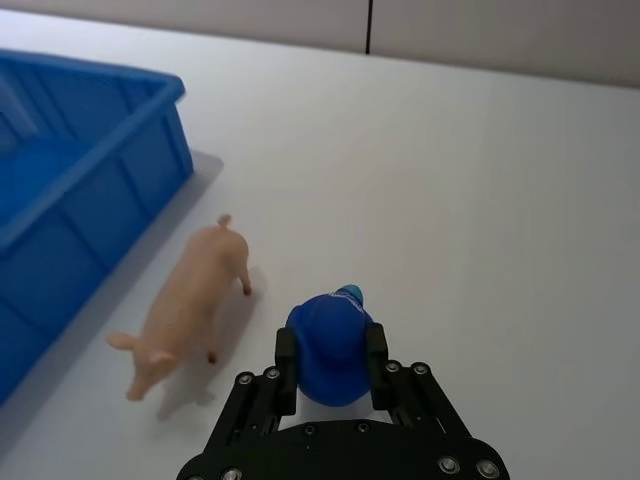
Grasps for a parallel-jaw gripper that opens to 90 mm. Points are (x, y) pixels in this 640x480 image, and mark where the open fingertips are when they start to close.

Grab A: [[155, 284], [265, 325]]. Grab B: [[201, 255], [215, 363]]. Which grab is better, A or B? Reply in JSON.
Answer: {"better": "A", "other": "slips"}

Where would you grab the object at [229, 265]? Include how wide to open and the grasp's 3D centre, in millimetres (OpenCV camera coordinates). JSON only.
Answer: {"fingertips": [[147, 293], [268, 319]], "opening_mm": 70, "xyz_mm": [-59, 35, 207]}

